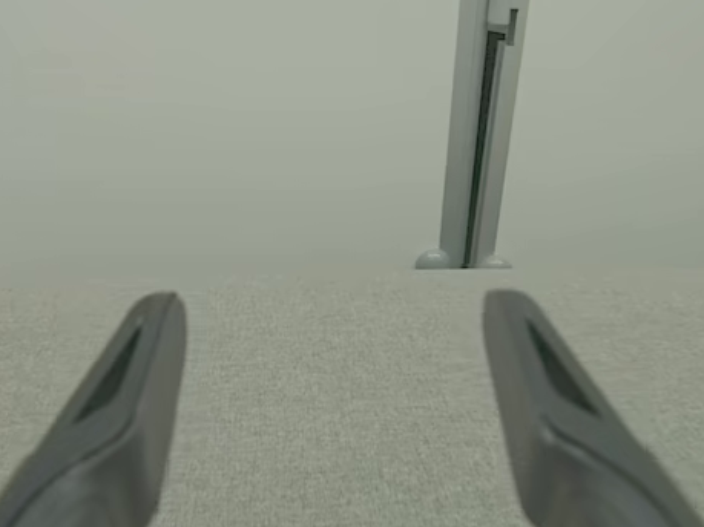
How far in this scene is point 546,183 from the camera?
82.3cm

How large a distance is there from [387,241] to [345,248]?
0.05m

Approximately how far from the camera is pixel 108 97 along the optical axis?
758mm

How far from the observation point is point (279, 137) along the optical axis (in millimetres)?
791

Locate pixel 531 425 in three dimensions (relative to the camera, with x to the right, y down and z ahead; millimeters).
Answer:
(20, 18, 85)

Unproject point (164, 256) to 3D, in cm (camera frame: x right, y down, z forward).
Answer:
(-20.3, -0.7, 82.8)

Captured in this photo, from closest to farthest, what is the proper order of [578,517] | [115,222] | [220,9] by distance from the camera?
[578,517]
[220,9]
[115,222]

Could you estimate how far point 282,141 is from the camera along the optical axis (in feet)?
2.60

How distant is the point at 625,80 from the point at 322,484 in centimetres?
62.6

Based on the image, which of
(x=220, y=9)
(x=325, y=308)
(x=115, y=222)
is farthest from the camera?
(x=115, y=222)

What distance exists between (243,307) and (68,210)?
17.08 inches

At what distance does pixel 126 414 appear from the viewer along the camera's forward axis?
0.262 feet

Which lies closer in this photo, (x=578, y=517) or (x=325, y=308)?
(x=578, y=517)

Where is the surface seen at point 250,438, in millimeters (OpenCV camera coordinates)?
(-43, 76, 327)

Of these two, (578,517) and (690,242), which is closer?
(578,517)

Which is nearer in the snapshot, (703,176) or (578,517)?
(578,517)

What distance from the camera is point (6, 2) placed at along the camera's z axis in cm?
71.1

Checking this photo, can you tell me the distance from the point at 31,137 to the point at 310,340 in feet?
1.64

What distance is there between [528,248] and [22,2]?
1.908ft

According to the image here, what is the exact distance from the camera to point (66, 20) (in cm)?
72.3

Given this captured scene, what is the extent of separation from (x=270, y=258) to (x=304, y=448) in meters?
0.54

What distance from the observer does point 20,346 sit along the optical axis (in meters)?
0.41

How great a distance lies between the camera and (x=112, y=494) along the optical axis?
76mm
